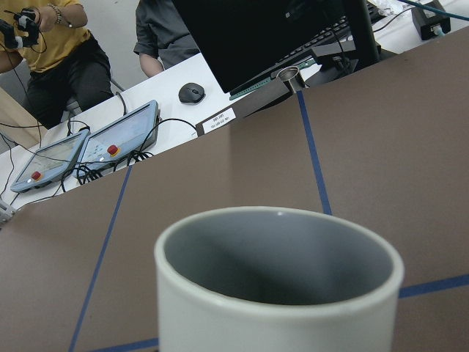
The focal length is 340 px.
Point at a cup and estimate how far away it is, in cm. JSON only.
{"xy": [278, 282], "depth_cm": 15.3}
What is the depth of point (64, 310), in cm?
55.2
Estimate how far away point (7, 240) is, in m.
0.806
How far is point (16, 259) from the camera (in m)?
0.726
